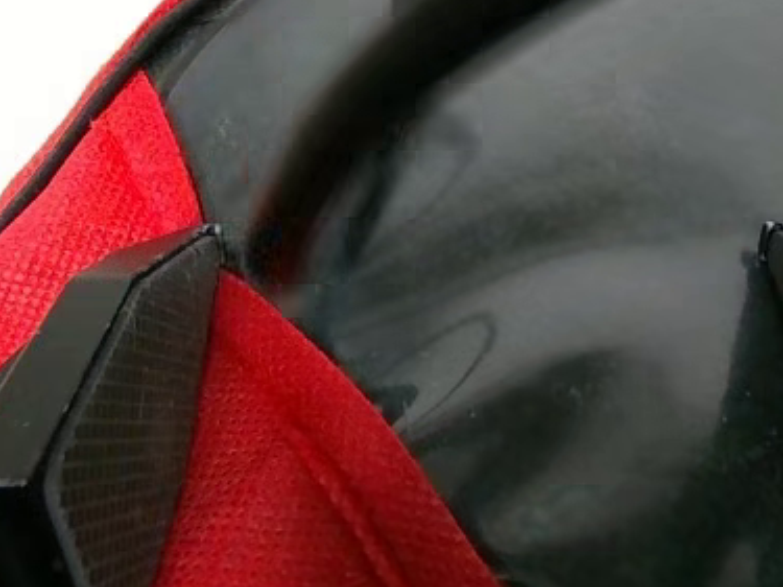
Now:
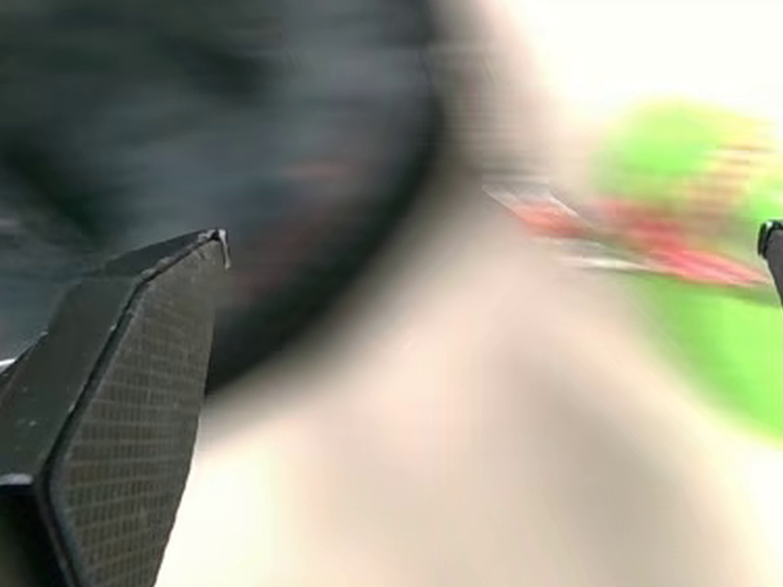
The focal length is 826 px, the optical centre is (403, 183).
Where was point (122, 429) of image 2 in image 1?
on the gripper
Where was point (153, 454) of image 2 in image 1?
on the gripper
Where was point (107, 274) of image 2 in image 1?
on the gripper
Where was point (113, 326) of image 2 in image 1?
on the gripper
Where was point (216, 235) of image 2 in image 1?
on the gripper
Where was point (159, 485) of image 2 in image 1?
on the gripper
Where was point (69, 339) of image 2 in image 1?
on the gripper
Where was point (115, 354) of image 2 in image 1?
on the gripper
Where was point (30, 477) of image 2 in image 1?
on the gripper
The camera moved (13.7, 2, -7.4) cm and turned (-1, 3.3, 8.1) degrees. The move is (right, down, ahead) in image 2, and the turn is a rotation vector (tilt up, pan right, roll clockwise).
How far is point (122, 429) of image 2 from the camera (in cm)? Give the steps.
Same point in image 1: it moves with the camera, so can't triangulate
Depth: about 7.1 cm
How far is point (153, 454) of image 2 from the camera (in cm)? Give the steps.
Same point in image 1: it moves with the camera, so can't triangulate
Depth: about 7.9 cm
